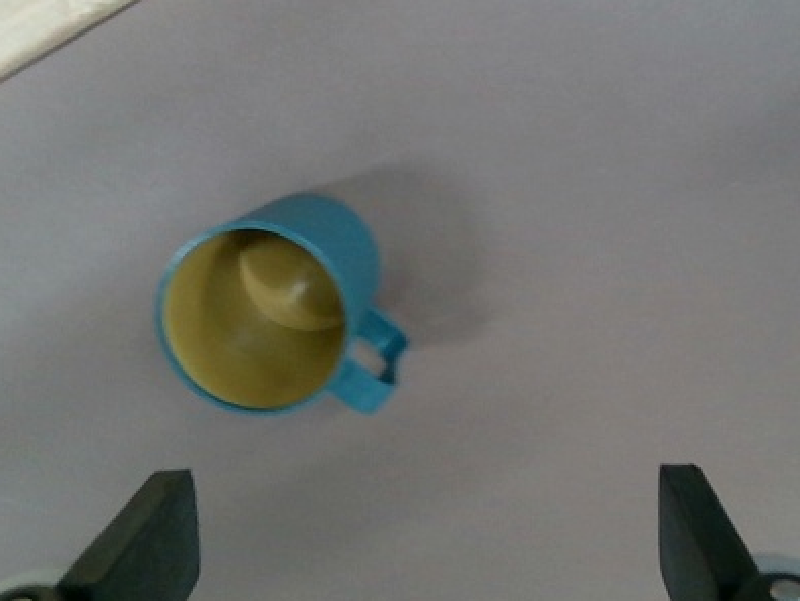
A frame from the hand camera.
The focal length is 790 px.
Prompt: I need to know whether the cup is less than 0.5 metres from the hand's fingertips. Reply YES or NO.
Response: YES

